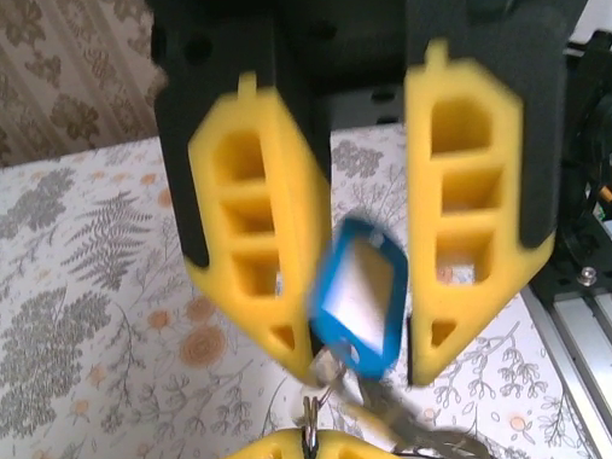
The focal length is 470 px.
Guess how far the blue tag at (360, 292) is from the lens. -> 9.6 cm
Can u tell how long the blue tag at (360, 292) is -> 3.1 cm
